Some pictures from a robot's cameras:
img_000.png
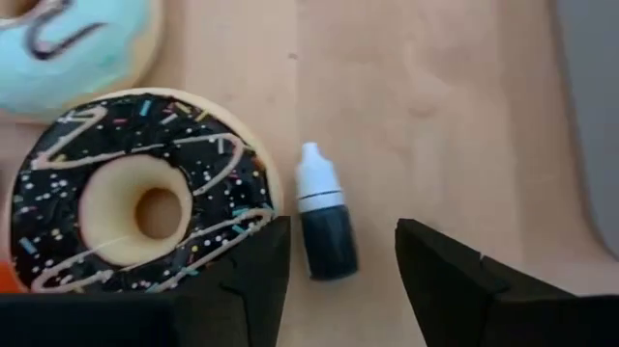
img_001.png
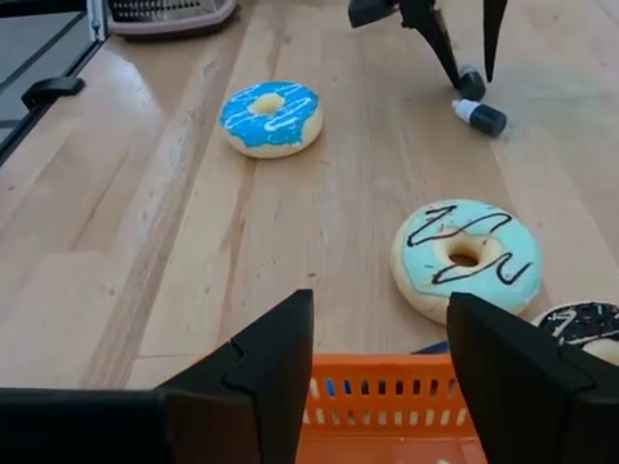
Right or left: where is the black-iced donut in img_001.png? right
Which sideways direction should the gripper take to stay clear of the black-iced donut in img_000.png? right
